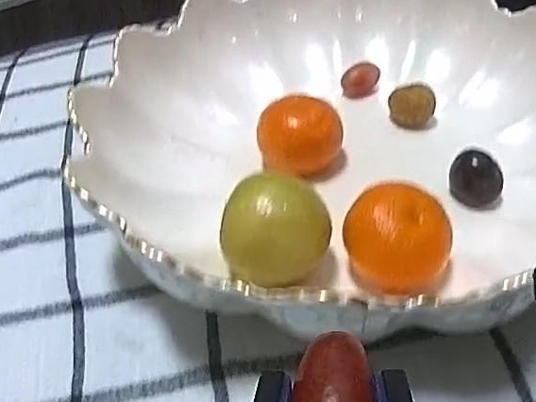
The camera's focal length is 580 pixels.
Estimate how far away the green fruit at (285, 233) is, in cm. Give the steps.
True span ≈ 4.4 cm
Endpoints: (223, 217), (328, 244)
Span in the image = √((328 − 223)² + (244 − 217)²) = 108 px
Distance = focal length × true span / span in the image = 580 × 4.4 / 108 = 23.6 cm
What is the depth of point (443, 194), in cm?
29.6
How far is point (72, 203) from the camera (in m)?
0.302
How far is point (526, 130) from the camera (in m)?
0.318
